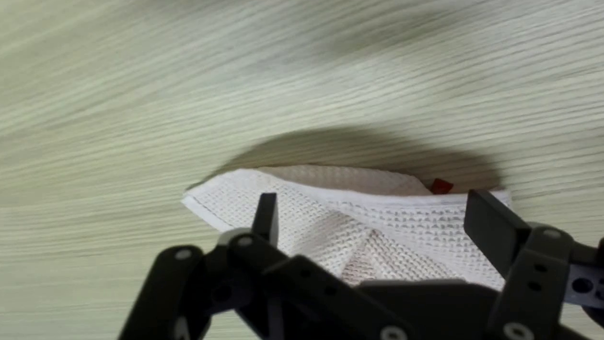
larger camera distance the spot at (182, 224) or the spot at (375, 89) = the spot at (182, 224)
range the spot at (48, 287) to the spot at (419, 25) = 46.2 centimeters
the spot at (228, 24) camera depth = 19.9 centimeters
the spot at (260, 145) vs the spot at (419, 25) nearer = the spot at (419, 25)
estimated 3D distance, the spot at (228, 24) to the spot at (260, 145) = 8.1 centimeters
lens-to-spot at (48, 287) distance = 40.2 centimeters
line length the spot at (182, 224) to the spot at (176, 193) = 3.5 centimeters
